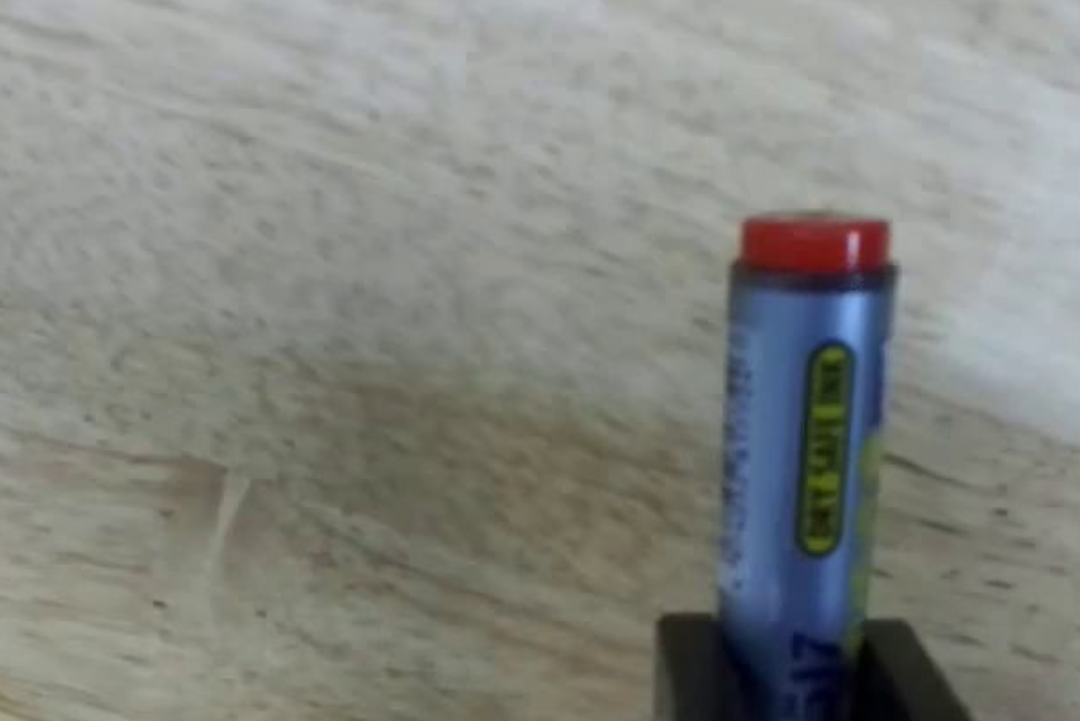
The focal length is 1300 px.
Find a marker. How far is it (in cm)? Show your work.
Location: (808, 298)
Endpoints: (721, 534), (868, 548)
Size in the image = √((868 − 721)² + (548 − 534)²) = 148 px
Real size ≈ 1.7 cm
Depth = focal length × real size / size in the image = 1300 × 1.7 / 148 = 14.9 cm
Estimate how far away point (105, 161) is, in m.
0.207
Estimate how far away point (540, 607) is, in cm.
22.6
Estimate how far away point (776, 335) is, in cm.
14.5
